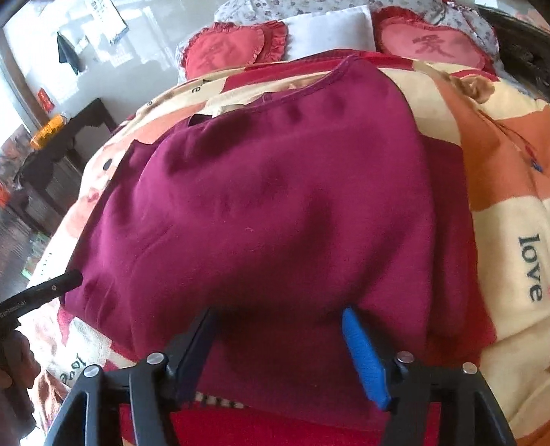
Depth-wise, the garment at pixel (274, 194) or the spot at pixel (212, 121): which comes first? the garment at pixel (274, 194)
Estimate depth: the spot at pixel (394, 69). 0.24 metres
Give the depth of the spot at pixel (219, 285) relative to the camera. 0.12 metres
